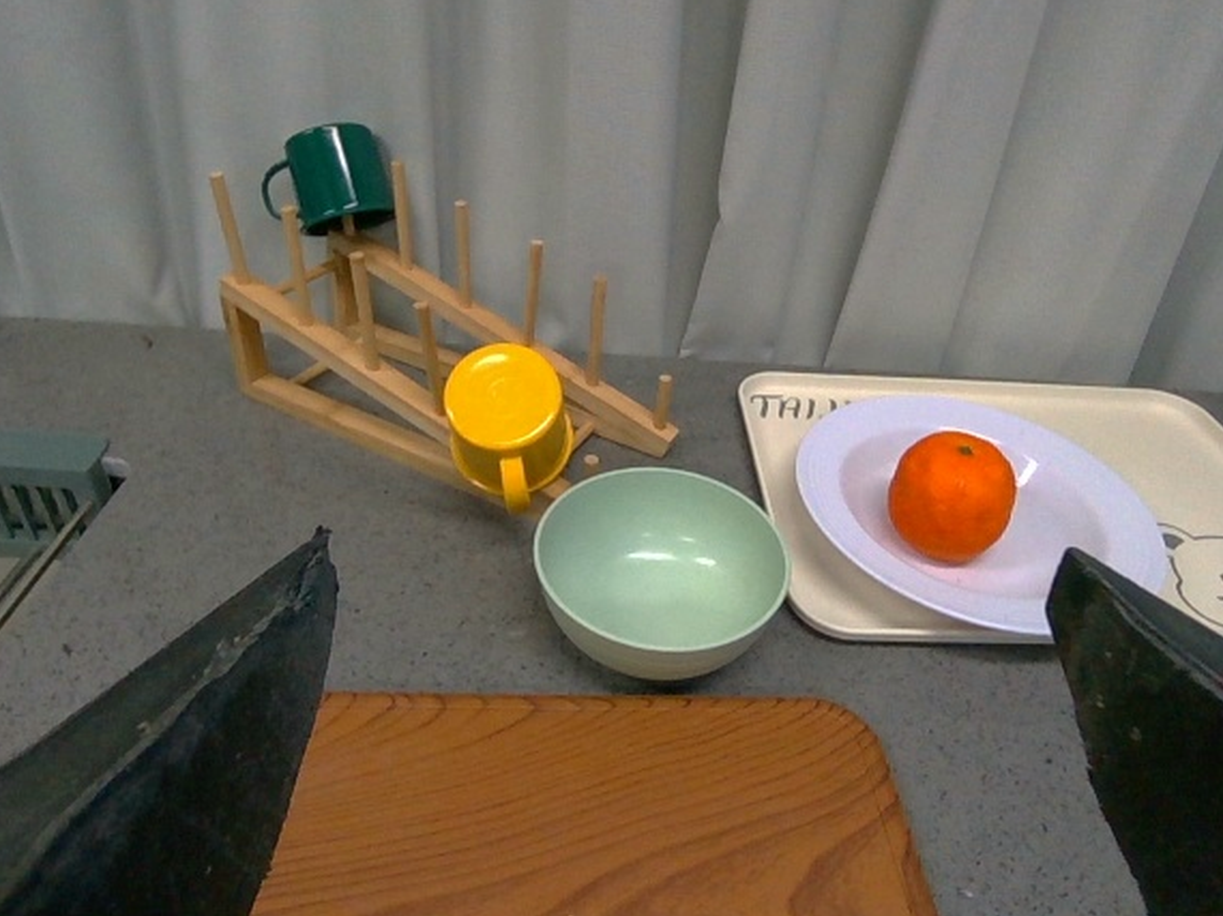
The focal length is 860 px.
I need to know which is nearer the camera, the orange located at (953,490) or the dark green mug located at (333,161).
the orange
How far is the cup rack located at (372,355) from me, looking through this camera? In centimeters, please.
57.3 centimeters
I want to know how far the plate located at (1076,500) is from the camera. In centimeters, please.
59.2 centimeters
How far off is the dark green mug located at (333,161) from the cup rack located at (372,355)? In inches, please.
6.5 inches
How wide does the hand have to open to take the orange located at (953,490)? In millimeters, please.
69 millimeters
